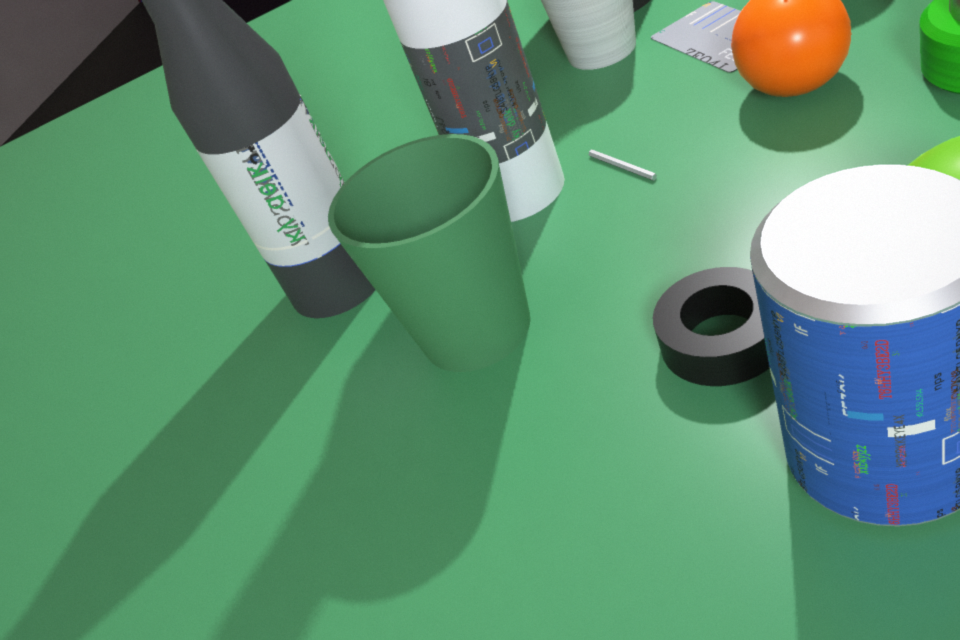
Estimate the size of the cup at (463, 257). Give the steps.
Real size ≈ 11.3 cm
Endpoints: (384, 153), (524, 337)
Size in the image = √((524 - 384)² + (337 - 153)²) = 231 px
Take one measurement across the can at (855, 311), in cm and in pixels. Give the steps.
Real size ≈ 12.4 cm
Endpoints: (855, 168), (855, 519)
Size in the image = 519 - 168 = 351 px
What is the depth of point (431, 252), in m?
0.408
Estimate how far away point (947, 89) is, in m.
0.502
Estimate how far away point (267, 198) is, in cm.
48.7
